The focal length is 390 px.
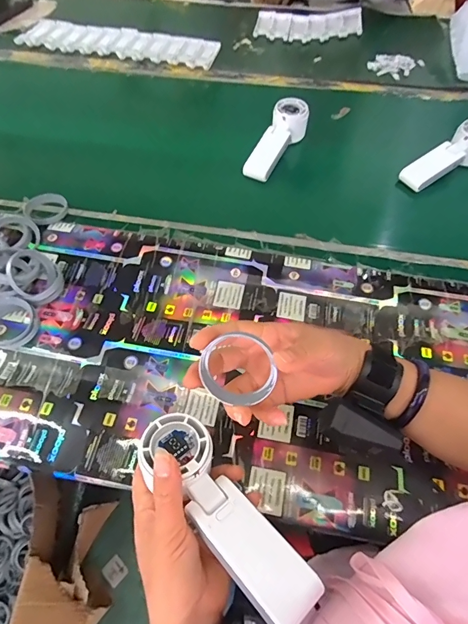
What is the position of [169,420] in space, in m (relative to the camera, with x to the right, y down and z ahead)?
(-0.053, 0.090, 0.319)

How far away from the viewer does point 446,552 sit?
0.843ft

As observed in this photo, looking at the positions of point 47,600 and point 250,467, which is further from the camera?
point 47,600

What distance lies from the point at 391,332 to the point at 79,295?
39.3cm

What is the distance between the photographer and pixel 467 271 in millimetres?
508

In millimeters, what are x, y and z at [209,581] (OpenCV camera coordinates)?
(-17, 194, 277)

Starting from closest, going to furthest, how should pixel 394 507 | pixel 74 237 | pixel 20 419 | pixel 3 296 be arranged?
pixel 394 507 → pixel 20 419 → pixel 3 296 → pixel 74 237

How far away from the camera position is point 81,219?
1.836 ft

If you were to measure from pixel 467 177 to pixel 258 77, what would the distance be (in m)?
0.449

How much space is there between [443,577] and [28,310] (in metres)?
0.477

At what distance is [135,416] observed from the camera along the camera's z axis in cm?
41.0

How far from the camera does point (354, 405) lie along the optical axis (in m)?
0.343

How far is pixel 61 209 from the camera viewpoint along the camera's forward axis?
56.8 cm

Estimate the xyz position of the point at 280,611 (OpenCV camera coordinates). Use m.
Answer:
(0.029, 0.186, 0.239)

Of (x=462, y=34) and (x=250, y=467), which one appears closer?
(x=250, y=467)

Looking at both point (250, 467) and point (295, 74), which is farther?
point (295, 74)

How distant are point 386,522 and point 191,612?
0.198m

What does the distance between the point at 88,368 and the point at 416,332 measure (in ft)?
1.281

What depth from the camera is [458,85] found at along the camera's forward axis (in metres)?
0.741

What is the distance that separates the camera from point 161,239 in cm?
53.1

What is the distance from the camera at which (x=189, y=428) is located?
1.040ft

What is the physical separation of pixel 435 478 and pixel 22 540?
82.8 centimetres

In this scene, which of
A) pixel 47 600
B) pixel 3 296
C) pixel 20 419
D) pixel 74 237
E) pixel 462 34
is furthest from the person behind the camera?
pixel 462 34
